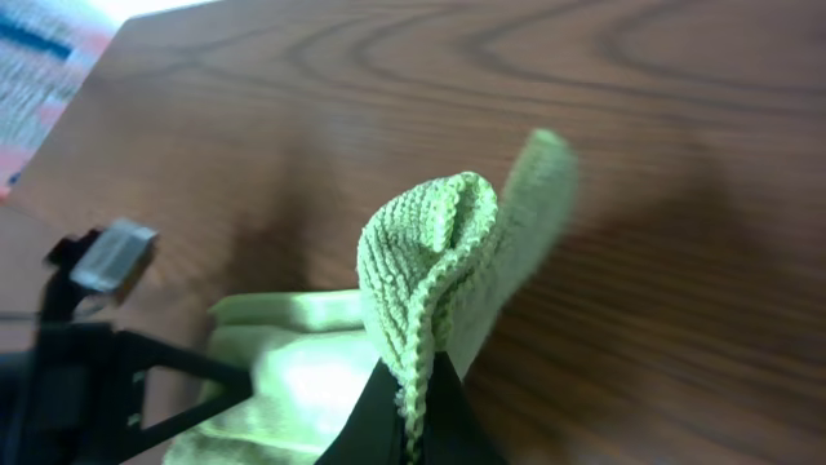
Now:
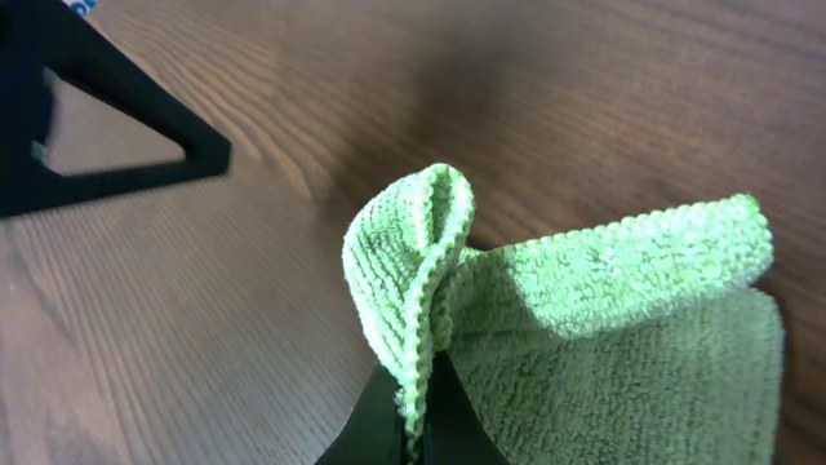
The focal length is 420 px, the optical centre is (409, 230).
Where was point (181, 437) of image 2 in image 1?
out of view
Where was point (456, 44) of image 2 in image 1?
[246, 146]
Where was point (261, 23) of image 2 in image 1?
[130, 162]
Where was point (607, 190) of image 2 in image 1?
[326, 225]
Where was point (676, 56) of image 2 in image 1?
[364, 119]
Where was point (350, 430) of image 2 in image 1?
on the gripper
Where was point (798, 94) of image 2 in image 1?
[423, 129]
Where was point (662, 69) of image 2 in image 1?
[357, 130]
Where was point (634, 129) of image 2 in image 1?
[341, 178]
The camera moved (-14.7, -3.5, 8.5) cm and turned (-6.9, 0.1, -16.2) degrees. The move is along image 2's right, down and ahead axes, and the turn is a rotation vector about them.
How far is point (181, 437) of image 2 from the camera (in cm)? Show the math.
Same point in image 1: out of view, so can't triangulate
Depth ≈ 23.0 cm
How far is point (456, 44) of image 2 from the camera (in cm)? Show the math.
Same point in image 1: (246, 146)
Lens distortion: small
Corrected for the turn = (246, 146) rotated by (6.9, -0.1, 16.2) degrees = (277, 48)
Parallax in x = 277 - 456 = -179 px
Pixels from centre = 277 - 409 = -132 px
Depth = (focal length · move right - pixels from centre · move ahead) / parallax = (420 · (-14.7) - (-132) · 8.5) / (-179) = (-6174 - (-1122)) / (-179) = -5052 / (-179) = 28.2 cm
